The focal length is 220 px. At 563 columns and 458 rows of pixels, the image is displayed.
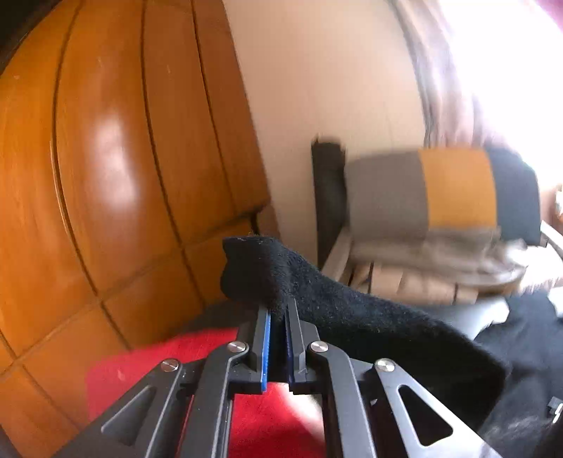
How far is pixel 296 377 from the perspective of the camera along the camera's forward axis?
0.065 meters

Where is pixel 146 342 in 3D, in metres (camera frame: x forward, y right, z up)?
(0.594, -0.446, -0.332)

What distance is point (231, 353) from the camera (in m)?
0.073

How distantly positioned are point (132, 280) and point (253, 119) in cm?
113.9

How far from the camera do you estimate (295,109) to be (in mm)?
1066

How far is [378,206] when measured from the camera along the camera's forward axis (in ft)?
2.886

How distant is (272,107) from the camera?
1115mm

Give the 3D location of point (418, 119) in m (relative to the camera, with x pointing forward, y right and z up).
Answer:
(0.815, 0.749, 0.662)

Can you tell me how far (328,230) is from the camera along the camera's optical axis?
1.058 metres

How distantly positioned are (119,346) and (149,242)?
1.213 ft

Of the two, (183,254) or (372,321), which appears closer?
(372,321)

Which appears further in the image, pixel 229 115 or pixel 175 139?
pixel 229 115

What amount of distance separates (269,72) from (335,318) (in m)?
1.407

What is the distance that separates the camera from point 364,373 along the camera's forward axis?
64 millimetres

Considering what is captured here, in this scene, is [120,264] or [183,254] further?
[183,254]

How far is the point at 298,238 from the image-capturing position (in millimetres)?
1423

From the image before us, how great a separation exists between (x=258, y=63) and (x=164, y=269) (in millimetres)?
1299

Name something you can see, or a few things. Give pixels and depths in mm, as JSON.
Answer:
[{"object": "black sleeve", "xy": [338, 303], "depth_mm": 154}]
